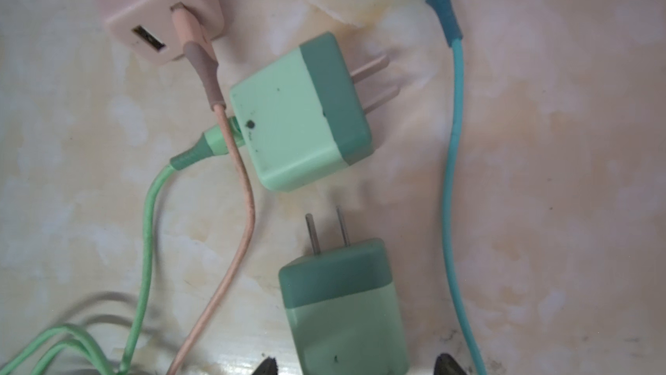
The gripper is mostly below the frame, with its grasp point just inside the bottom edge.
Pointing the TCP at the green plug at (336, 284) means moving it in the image up.
